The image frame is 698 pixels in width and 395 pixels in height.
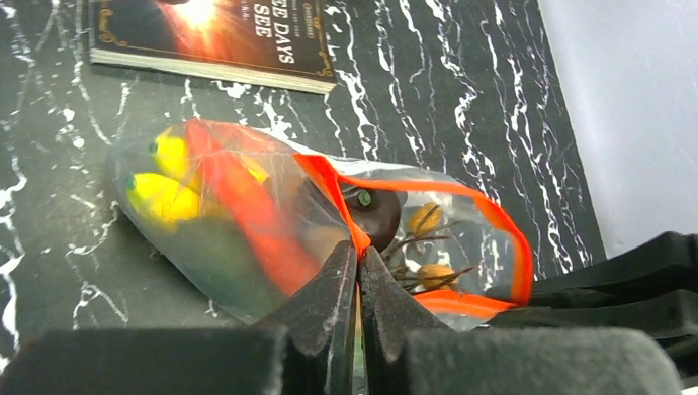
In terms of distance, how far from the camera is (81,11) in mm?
346

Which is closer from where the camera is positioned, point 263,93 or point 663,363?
point 663,363

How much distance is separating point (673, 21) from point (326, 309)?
709 mm

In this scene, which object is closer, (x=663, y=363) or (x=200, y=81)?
(x=663, y=363)

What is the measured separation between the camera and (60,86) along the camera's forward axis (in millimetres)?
331

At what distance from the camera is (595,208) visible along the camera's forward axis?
26.56 inches

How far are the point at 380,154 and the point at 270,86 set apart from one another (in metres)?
0.136

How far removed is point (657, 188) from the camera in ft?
2.047

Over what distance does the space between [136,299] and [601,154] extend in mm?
680

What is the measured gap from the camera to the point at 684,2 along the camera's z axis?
0.562 metres

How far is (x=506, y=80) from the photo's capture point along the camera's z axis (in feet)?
1.992

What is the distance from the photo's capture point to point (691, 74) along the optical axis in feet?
1.865

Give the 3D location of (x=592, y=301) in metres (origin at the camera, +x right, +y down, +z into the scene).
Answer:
(0.147, 0.063, 0.256)

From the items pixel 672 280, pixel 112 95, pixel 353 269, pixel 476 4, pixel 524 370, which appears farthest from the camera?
pixel 476 4

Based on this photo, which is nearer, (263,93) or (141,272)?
(141,272)

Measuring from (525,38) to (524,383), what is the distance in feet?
2.342

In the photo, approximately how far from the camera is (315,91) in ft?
1.437

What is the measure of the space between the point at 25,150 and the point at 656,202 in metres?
0.755

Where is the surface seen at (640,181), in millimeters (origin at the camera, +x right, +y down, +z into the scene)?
(442, -25, 641)

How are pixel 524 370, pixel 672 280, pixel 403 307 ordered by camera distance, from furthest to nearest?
pixel 672 280, pixel 403 307, pixel 524 370

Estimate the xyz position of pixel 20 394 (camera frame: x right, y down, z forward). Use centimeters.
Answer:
(-2.3, 1.4, 3.2)

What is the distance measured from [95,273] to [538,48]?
650 millimetres

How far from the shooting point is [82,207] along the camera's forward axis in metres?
0.326
